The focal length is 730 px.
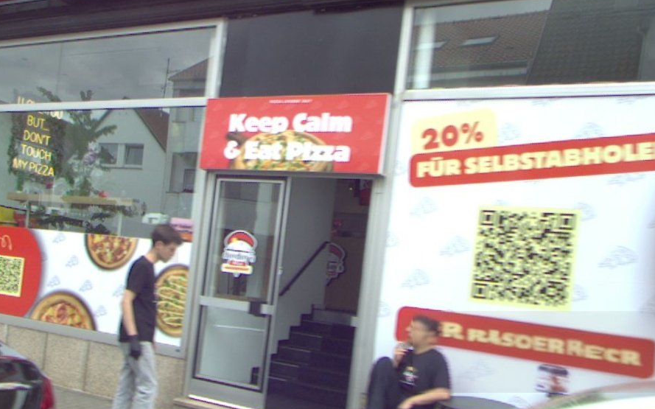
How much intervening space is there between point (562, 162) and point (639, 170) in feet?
1.66

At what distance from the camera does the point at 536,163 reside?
5852 millimetres

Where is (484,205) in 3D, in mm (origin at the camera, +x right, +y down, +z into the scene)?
(1211, 27, 6000)

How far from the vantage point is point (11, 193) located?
9847mm

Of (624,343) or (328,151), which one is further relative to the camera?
(328,151)

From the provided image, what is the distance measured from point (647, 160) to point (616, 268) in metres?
0.76

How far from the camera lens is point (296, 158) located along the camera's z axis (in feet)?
21.4

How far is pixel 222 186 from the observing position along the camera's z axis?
7077 millimetres

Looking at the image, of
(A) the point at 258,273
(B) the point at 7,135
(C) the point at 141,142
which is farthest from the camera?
(C) the point at 141,142

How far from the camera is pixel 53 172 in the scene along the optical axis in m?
10.5

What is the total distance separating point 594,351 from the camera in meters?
5.50

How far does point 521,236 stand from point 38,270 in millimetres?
5085

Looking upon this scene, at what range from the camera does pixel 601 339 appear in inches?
217

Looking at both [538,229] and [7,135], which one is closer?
[538,229]

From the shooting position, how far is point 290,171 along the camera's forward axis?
649 centimetres

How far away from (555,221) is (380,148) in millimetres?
1458

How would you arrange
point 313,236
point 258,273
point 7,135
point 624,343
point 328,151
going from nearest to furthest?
point 624,343 < point 328,151 < point 258,273 < point 313,236 < point 7,135

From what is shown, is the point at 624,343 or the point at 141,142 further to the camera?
the point at 141,142

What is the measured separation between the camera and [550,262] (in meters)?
5.74

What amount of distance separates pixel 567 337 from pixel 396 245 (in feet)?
4.85

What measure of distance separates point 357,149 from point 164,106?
2.26m

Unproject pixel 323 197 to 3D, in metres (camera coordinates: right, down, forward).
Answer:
(-0.07, -0.08, 9.35)

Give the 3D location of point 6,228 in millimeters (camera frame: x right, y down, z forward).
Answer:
(-4326, 289, 9356)
